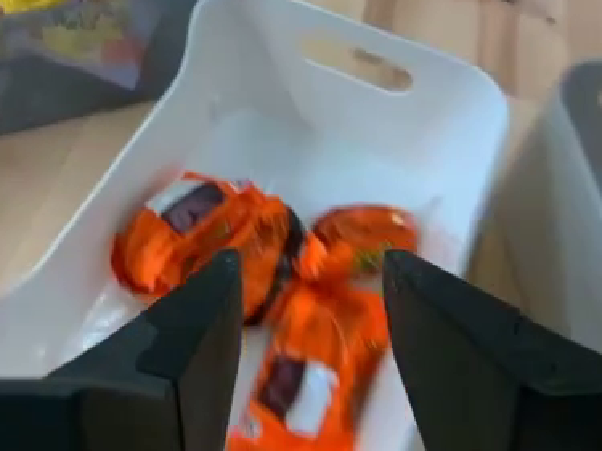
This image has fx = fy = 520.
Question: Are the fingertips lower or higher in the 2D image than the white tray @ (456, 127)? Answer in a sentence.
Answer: In the 2D image, the fingertips appear lower than the white tray @ (456, 127).

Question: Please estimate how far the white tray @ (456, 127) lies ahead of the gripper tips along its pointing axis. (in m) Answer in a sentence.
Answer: Looking down the gripper's axis, the fingertips are behind the white tray @ (456, 127) by 0.128 m.

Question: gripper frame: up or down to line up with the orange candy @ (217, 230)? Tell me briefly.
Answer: Move down.

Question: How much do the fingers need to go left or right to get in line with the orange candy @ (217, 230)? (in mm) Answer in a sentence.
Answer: Measured left/right from the fingertips, the orange candy @ (217, 230) sits 33 mm to the left.

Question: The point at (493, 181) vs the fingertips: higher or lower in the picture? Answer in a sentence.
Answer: In the picture, the point at (493, 181) appears higher than the fingertips.

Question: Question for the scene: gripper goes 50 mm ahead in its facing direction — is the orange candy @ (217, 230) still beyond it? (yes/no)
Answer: yes

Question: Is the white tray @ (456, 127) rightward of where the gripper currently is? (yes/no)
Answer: yes

